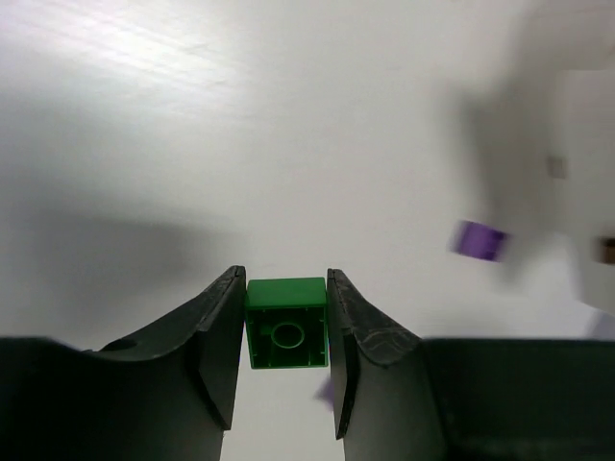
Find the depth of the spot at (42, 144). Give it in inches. Approx. 6.8 in
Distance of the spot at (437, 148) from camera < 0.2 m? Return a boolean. False
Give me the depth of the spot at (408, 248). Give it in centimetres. Approx. 32.7 cm
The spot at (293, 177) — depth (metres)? Approx. 0.245 m
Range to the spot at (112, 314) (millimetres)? Approx. 214 mm
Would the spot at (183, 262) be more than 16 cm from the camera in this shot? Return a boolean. True
